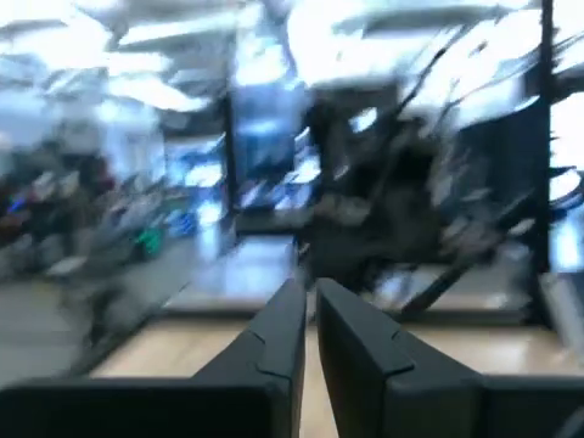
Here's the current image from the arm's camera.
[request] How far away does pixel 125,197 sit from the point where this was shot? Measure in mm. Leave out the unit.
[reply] 4416
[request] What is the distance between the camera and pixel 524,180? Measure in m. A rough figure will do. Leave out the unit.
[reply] 0.68
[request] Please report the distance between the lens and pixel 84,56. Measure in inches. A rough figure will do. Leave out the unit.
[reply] 165
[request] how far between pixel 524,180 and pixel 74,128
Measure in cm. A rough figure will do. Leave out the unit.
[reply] 464
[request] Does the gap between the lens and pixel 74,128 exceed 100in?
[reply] Yes
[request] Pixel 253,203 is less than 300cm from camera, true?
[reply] Yes
